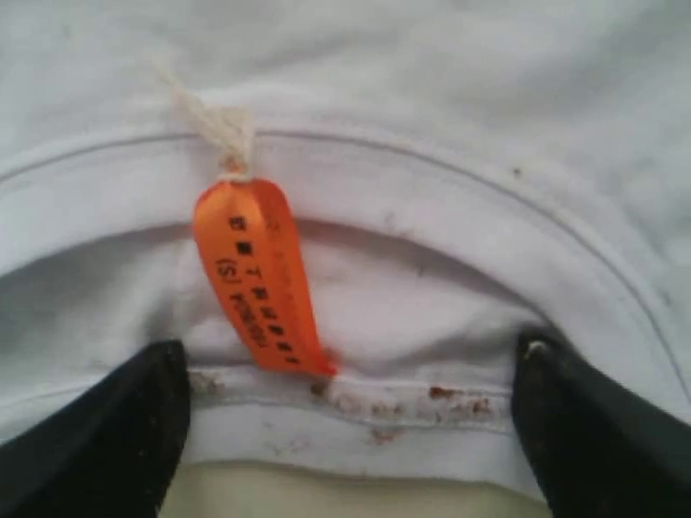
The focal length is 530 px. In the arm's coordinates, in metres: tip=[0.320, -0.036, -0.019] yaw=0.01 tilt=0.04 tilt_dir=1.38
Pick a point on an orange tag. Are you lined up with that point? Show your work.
Orange tag: pixel (259, 276)
Spot straight below the gripper: (350, 376)
Error right in the picture: about -0.017 m
Error up in the picture: about 0.029 m
Picture right, in the arm's axes = (cos(yaw), sin(yaw)) = (cos(0.01), sin(0.01)) = (1.000, 0.010)
Picture up, in the arm's axes = (-sin(yaw), cos(yaw)) = (-0.010, 1.000)
Move = error right * picture right + error up * picture up = -0.017 * (1.000, 0.010) + 0.029 * (-0.010, 1.000) = (-0.017, 0.029) m
Goal = tip + move = (0.320, -0.036) + (-0.017, 0.029) = (0.303, -0.007) m
Length of the move = sqrt((-0.017)^2 + 0.029^2) = 0.034 m
Lined up (within 0.02 m)? 0.034 >= 0.02, so no
